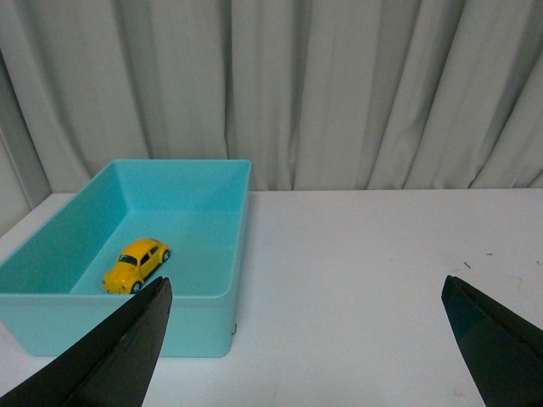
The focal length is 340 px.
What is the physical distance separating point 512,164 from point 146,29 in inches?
25.54

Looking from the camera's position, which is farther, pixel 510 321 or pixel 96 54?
pixel 96 54

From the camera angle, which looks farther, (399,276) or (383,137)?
(383,137)

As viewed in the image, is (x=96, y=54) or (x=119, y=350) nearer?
(x=119, y=350)

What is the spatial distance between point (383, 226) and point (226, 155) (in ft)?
1.049

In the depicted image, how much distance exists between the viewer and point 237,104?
0.541m

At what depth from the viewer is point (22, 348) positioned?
1.218 feet

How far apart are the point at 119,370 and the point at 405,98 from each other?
0.591 metres

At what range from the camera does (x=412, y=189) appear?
64.4 centimetres

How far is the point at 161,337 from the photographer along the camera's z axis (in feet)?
0.311

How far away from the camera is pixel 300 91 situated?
556 millimetres

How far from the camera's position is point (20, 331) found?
33.5 cm

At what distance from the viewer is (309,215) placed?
2.166ft

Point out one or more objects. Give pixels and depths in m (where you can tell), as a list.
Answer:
- turquoise box [195, 320]
- yellow beetle toy [137, 264]: 0.420 m
- turquoise bin [212, 297]

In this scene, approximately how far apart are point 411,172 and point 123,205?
526mm

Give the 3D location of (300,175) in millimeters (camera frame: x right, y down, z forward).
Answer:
(53, -59, 615)

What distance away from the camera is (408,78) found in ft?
1.782

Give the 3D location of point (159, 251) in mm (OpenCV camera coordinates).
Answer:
(-156, 60, 473)
